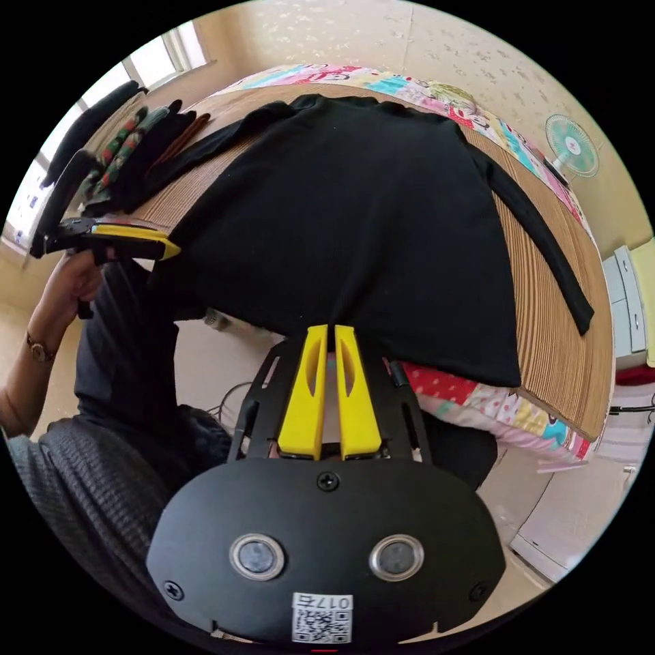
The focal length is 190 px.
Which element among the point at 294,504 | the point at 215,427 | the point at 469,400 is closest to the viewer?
the point at 294,504

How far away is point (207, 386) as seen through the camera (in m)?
0.942

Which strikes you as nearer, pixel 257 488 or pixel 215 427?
pixel 257 488

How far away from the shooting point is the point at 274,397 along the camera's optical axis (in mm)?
76

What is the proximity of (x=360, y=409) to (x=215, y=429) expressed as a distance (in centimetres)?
42.6

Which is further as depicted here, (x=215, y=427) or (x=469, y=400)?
(x=215, y=427)

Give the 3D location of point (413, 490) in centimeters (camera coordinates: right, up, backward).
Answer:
(2.4, -4.4, -4.0)

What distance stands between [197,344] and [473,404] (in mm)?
1226

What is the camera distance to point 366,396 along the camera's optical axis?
7.6 centimetres

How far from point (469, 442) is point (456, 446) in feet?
0.080

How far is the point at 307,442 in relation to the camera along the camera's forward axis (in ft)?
0.197

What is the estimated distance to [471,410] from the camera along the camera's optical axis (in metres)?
0.208

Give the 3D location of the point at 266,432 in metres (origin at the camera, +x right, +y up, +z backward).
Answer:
(-0.022, -0.035, -0.063)

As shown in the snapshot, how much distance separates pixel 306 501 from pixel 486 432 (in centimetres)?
33.4

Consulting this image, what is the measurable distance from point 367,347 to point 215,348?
1.078 meters

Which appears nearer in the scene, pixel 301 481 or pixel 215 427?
pixel 301 481

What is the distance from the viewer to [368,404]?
73 millimetres

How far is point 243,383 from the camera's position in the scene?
931mm

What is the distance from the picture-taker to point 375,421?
6.6 cm

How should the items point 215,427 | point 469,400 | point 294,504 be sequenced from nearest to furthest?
point 294,504
point 469,400
point 215,427

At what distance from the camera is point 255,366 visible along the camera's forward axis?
942mm

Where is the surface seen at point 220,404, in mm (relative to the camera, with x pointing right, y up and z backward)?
(-594, -382, -923)

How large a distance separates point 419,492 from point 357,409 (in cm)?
3.8
